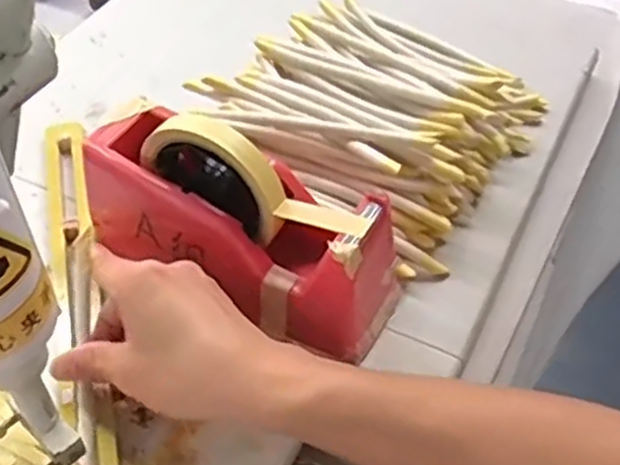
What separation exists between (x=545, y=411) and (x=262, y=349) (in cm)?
14.7

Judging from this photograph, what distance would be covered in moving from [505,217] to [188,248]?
0.231m

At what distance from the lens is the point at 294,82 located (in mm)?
566

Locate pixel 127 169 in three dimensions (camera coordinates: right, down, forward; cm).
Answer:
(-10.9, -3.8, 45.4)

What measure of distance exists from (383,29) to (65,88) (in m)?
0.279

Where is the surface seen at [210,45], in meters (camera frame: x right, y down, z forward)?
(-0.090, -0.169, 0.686)

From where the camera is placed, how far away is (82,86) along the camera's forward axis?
2.139 feet

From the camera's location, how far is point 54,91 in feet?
2.117

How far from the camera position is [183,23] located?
695mm

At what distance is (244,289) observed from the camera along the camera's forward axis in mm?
456

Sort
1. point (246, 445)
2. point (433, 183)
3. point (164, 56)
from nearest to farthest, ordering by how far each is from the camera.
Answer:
point (246, 445)
point (433, 183)
point (164, 56)

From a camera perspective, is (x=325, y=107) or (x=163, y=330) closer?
(x=163, y=330)

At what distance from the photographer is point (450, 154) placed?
0.506 metres

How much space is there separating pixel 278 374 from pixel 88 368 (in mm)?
119

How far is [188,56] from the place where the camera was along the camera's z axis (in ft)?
2.233

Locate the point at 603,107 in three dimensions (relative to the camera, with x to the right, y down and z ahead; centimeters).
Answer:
(26.3, -11.2, 69.1)

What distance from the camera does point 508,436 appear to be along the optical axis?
38.1cm

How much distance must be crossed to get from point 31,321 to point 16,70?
108 millimetres

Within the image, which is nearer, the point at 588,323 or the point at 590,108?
the point at 590,108

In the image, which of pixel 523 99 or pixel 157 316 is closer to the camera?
pixel 157 316

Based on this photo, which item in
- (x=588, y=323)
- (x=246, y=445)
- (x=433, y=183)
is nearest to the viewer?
(x=246, y=445)

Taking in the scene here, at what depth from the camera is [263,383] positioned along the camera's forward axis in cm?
37.2

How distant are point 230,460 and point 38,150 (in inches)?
11.87
